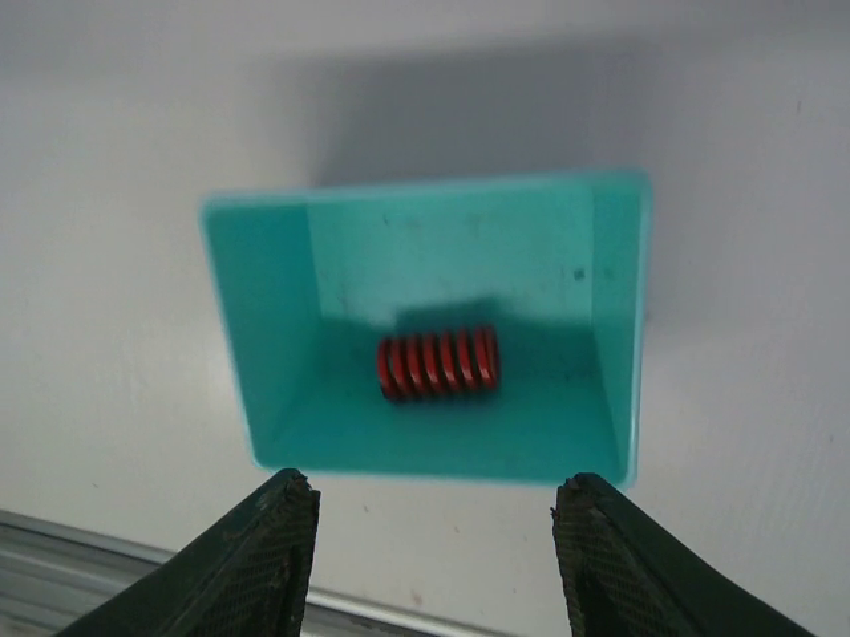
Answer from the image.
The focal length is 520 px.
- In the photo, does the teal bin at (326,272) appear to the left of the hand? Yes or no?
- Yes.
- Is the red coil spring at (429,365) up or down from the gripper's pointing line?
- Down.
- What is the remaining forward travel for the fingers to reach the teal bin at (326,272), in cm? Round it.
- Roughly 16 cm.
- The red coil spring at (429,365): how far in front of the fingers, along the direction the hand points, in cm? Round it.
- Roughly 12 cm.
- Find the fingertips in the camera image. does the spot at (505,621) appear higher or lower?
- Lower.
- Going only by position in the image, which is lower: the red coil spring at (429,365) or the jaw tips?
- The jaw tips.
